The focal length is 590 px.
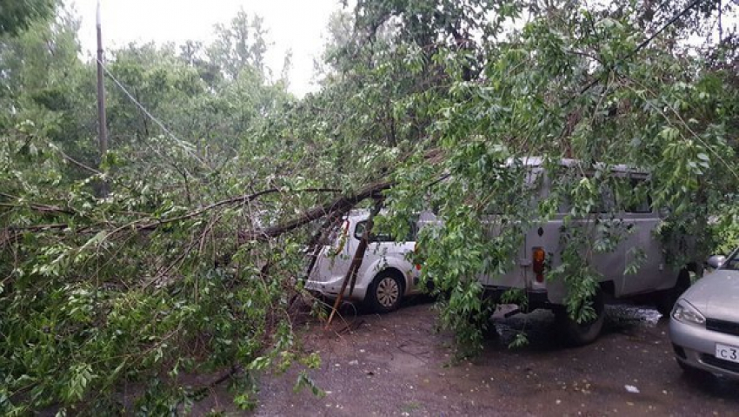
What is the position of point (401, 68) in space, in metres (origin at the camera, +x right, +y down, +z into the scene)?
(0.38, -1.69, 7.09)

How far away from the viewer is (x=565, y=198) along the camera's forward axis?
191 inches

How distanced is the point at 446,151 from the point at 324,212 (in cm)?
133

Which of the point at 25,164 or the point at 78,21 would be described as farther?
the point at 78,21

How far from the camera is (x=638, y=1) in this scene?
18.1 ft

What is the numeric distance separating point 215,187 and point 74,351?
1965mm

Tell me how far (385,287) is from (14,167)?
477 cm

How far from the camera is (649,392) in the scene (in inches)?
205

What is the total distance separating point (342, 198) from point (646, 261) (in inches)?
141

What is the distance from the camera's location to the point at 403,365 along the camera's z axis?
6.05 meters

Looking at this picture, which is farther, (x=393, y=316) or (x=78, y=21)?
(x=78, y=21)

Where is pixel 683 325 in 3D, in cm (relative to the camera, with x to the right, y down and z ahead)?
(271, 101, 508)

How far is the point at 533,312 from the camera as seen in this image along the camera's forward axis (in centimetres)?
822

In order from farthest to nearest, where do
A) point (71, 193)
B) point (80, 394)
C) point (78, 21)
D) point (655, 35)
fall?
1. point (78, 21)
2. point (655, 35)
3. point (71, 193)
4. point (80, 394)

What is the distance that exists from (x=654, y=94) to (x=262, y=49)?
139 feet

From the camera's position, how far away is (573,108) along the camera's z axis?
16.1 feet

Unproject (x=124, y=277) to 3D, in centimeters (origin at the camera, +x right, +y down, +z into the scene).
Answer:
(-166, 47, 400)

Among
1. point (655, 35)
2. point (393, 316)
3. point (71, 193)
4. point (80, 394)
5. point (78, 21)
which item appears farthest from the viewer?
point (78, 21)

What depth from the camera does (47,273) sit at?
11.4 ft

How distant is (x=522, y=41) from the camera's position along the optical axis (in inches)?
203

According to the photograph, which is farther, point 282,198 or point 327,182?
point 327,182

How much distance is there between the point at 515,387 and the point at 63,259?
12.8 feet

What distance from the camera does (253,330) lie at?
3889 mm
